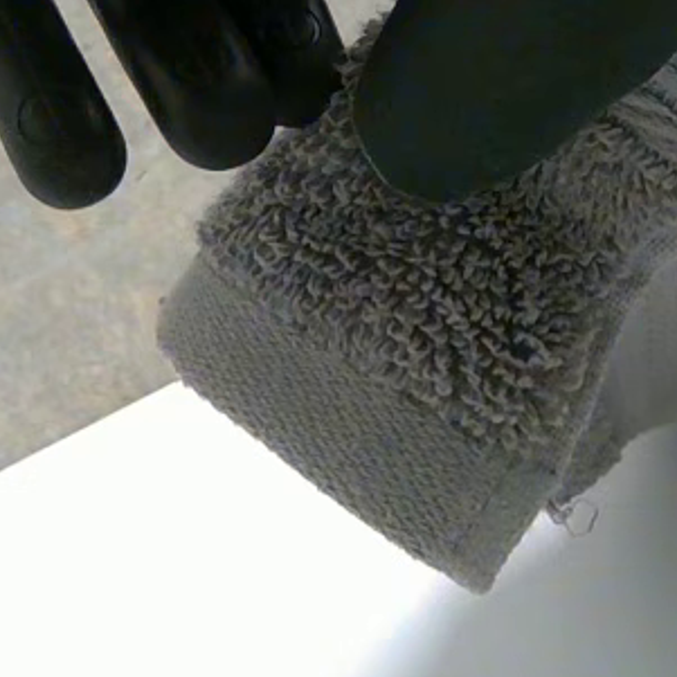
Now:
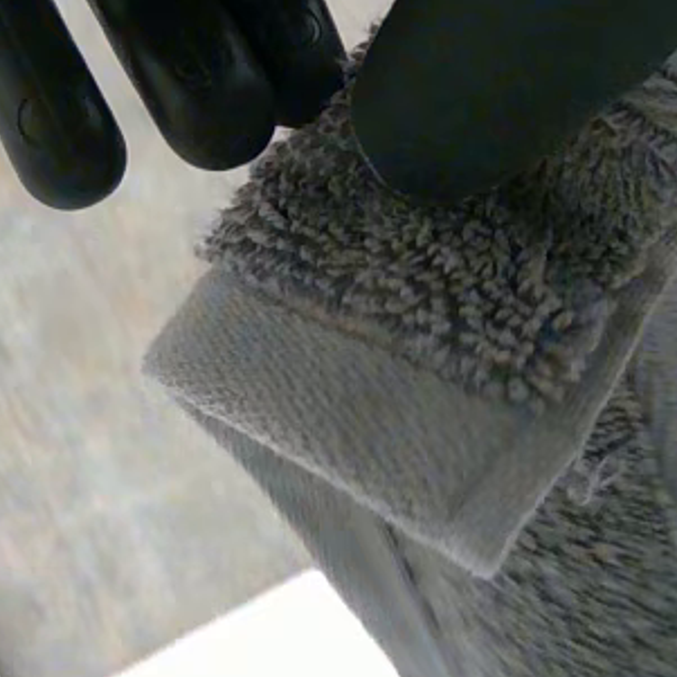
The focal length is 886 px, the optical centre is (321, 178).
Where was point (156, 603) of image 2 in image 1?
out of view
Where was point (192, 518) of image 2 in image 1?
[25, 331]
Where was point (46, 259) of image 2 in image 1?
out of view
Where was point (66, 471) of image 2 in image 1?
out of view
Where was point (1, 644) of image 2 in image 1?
out of view
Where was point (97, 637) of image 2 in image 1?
out of view
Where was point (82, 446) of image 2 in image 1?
out of view
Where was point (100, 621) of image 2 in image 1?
out of view
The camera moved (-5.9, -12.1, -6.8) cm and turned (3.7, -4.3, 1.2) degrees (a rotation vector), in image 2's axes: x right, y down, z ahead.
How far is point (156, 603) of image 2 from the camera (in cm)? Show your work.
Match in image 1: out of view, so can't triangulate
Depth ≈ 71.7 cm
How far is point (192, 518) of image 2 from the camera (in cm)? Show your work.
Match in image 1: (25, 331)
Lens distortion: small
Corrected for the turn = (25, 331) rotated by (-3.7, 4.3, -1.2) degrees = (98, 392)
Parallax in y = 392 − 518 = -126 px
Pixels from centre = 392 − 178 = 214 px
Depth = (focal length × move down − pixels from centre × move ahead) / parallax = (886 × (-12.1) − 214 × (-6.8)) / (-126) = (-10720.6 − (-1455.2)) / (-126) = -9265.4 / (-126) = 73.5 cm
